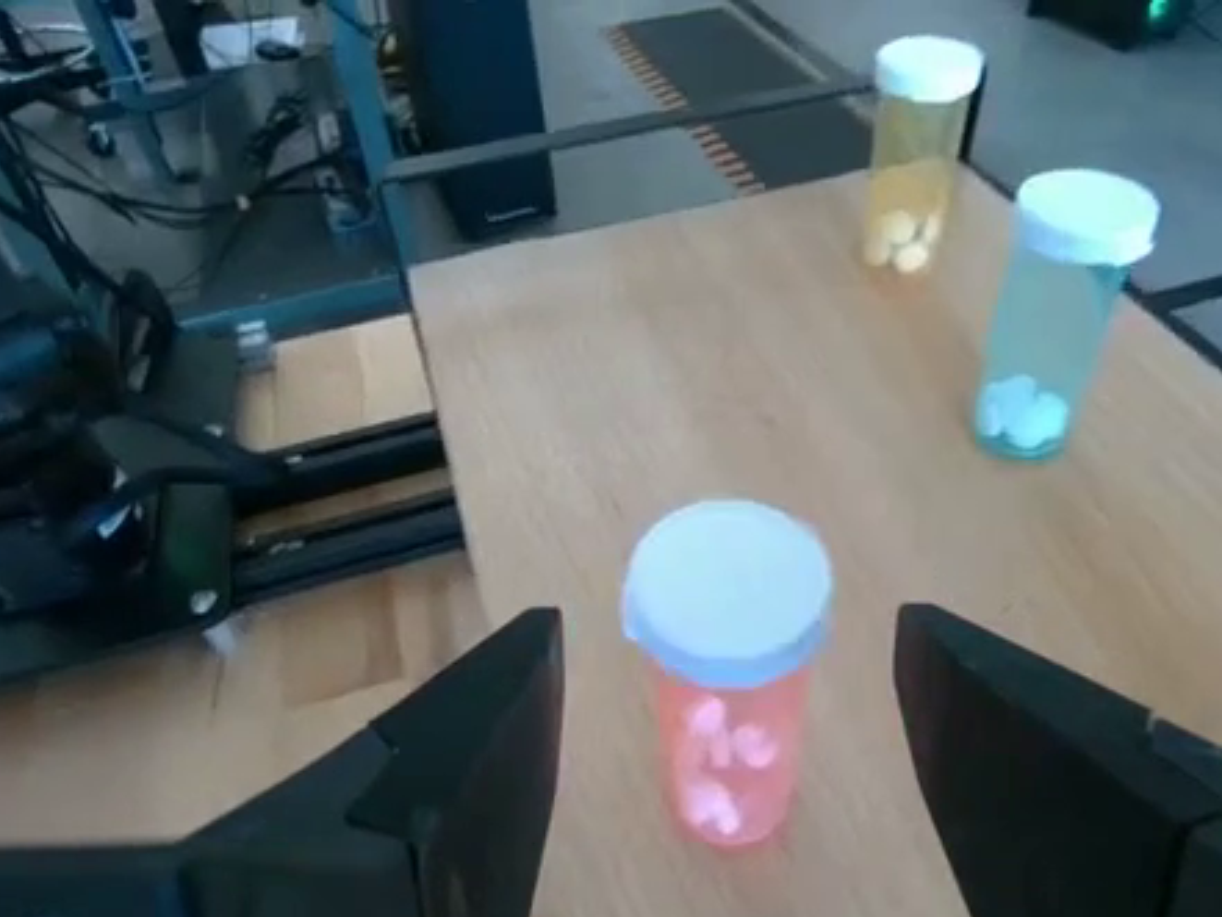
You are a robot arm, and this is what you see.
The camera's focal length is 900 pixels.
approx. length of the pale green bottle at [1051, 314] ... 6.6cm
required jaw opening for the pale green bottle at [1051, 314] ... 2.4cm
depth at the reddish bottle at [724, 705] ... 12.4cm
